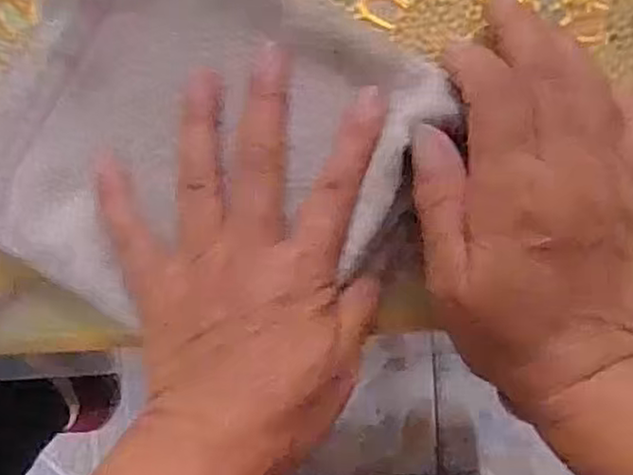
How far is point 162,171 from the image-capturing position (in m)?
0.300

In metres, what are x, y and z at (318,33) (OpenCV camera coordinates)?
(0.000, -0.081, 0.300)

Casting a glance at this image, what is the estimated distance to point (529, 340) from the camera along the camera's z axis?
0.256m

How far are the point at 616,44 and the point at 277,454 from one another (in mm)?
220

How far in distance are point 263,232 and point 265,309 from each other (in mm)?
34

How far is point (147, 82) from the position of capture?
0.985 ft

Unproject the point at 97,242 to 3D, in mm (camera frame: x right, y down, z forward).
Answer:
(-94, 4, 294)

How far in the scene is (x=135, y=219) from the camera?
0.296 metres

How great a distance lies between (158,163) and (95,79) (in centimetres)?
4.3

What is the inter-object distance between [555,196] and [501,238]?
0.079 ft

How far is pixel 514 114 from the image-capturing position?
0.260 metres

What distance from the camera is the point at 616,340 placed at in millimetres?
265

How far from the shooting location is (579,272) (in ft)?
0.846

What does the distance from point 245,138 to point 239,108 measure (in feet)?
0.043

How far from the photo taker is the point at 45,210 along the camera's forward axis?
29.9 centimetres

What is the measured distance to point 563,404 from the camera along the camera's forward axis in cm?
25.9

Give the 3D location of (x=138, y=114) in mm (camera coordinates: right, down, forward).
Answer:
(-76, -50, 300)
